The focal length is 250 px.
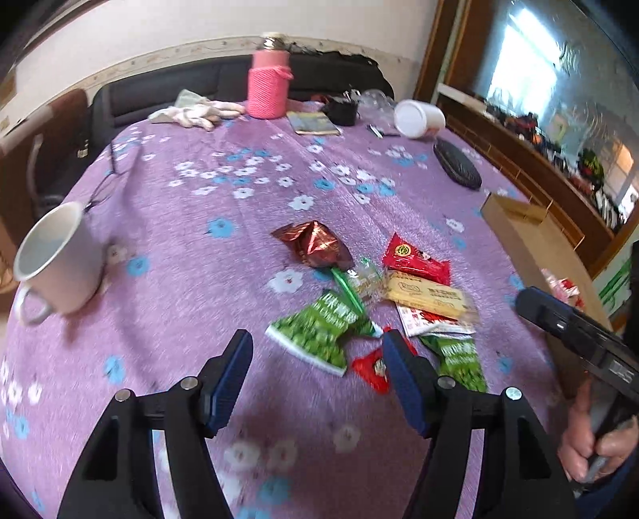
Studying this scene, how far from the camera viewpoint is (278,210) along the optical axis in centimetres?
23.8

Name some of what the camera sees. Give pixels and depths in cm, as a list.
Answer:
- green bag (316, 331): 13.7 cm

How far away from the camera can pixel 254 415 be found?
125mm

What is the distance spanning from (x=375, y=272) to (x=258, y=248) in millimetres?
99

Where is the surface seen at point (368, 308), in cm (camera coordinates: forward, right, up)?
(17.9, 3.8, -3.0)

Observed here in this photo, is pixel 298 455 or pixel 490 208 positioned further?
pixel 490 208

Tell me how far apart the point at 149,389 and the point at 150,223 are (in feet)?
0.537

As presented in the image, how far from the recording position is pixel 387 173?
12.54 inches

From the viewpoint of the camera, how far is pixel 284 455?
0.368 ft

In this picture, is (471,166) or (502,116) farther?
(502,116)

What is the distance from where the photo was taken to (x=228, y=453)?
10.7 cm

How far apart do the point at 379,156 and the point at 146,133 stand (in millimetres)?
451

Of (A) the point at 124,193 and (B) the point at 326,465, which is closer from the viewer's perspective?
(B) the point at 326,465

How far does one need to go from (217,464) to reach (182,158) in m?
0.366

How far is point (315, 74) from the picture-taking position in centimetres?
108.3

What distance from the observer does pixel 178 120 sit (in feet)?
1.186

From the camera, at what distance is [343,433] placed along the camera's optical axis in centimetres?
12.5

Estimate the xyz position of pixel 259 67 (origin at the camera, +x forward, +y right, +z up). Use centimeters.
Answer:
(33.6, -10.9, 37.7)
